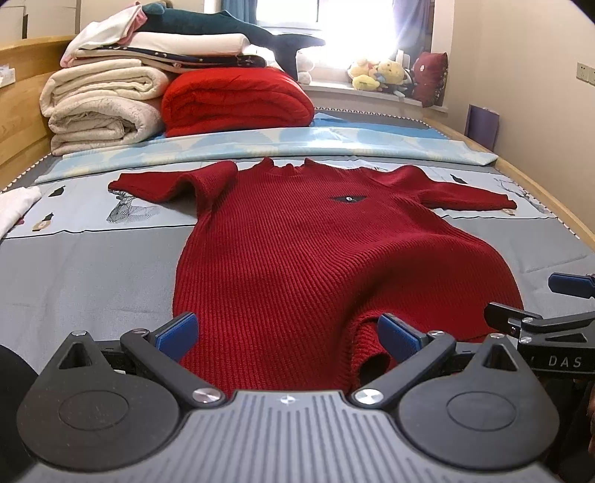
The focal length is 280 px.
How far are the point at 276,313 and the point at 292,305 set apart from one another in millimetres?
20

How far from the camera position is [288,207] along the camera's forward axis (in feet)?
1.688

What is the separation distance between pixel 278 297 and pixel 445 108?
1.720 meters

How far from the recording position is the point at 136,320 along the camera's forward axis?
0.997 ft

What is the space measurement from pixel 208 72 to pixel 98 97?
0.450 metres

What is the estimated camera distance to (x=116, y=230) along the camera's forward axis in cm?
45.9

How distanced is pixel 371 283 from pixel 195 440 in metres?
0.300

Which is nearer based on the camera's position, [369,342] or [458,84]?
[369,342]

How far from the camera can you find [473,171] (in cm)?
83.2

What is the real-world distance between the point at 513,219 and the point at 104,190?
1096 mm

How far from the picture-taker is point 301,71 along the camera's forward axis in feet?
4.340

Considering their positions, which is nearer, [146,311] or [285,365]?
[285,365]

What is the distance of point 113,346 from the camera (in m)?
0.083

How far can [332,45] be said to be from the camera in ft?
5.951

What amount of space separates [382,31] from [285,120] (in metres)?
1.654

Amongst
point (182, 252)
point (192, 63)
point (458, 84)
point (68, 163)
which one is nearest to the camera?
point (182, 252)

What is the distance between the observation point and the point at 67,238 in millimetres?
424

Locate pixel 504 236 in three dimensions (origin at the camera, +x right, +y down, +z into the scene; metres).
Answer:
(0.494, -0.029, 0.502)

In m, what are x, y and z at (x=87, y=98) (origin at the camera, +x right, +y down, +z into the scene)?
(-0.796, -0.587, 0.733)

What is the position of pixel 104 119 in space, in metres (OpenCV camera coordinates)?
(-0.726, -0.501, 0.801)

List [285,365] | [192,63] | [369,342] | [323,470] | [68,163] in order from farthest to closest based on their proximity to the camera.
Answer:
[192,63]
[68,163]
[285,365]
[369,342]
[323,470]

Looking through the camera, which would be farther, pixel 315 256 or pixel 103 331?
pixel 315 256

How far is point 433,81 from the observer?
4.225 ft
